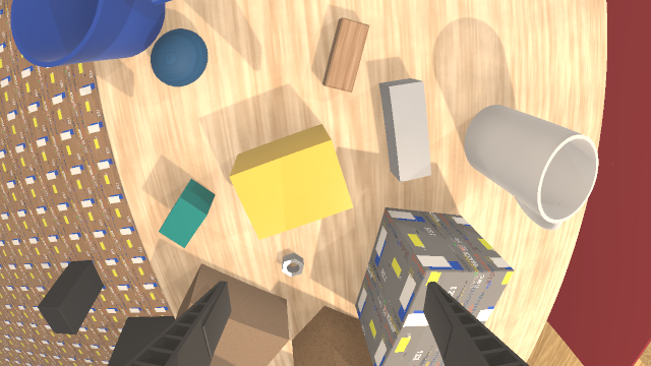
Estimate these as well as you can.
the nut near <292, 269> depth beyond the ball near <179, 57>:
11.9 cm
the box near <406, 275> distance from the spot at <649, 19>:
49.9 cm
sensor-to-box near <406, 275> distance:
24.0 cm
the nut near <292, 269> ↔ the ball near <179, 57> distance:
21.4 cm
